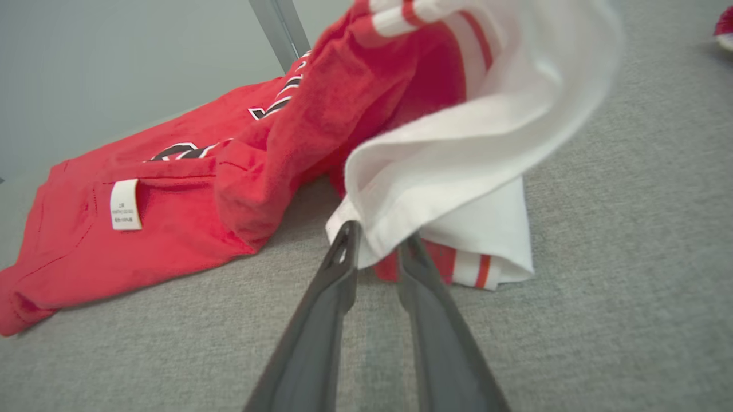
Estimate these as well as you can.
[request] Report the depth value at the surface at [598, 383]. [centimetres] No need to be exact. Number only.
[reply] 9
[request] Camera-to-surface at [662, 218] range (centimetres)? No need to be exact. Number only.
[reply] 11
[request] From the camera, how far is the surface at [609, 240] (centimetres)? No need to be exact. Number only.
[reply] 11
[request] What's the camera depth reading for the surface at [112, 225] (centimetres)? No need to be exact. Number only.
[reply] 18
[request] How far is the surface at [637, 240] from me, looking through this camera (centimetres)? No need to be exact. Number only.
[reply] 11
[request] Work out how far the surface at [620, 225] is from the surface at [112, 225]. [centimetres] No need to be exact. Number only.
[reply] 28
